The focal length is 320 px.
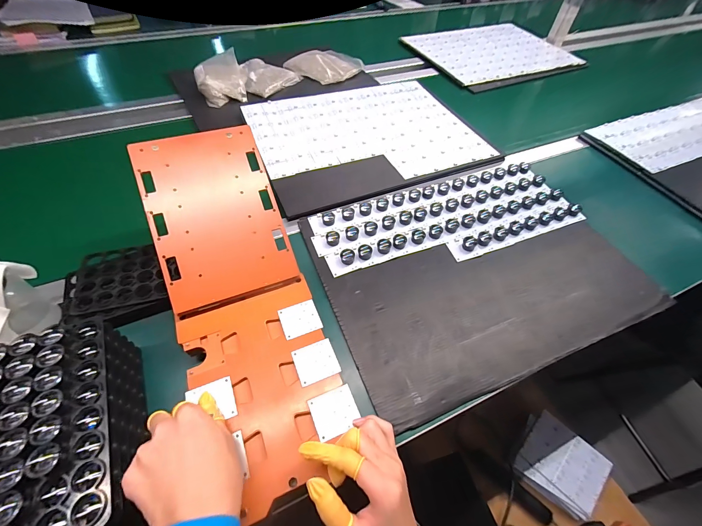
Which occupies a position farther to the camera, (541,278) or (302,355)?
(541,278)

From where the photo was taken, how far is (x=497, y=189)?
596mm

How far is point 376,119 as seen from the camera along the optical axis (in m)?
0.727

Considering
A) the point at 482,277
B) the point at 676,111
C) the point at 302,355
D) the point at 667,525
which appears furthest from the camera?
the point at 667,525

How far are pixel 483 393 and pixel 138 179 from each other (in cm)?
51.1

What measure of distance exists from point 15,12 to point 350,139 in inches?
45.14

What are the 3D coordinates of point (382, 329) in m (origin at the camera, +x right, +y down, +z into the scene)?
(0.043, 0.089, 0.426)

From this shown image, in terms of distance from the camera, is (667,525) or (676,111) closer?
(676,111)

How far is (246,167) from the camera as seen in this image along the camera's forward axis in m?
0.446

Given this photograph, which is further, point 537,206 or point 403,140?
point 403,140

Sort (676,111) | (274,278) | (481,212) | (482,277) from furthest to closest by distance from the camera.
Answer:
(676,111) > (481,212) > (482,277) > (274,278)

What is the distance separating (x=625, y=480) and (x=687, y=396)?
33.1 cm

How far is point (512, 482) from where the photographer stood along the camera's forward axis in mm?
761

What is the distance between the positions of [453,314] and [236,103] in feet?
2.234

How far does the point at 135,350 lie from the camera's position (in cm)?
39.4

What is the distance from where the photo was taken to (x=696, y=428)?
3.349 feet

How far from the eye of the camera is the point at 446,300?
462 millimetres

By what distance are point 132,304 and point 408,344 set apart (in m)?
0.363

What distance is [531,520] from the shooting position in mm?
737

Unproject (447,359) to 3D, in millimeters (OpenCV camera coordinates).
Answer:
(125, 125, 412)

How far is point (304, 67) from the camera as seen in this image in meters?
0.860

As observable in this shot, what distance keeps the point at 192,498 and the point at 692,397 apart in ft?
4.643

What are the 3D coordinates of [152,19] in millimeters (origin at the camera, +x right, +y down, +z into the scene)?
(-674, -826, 1081)
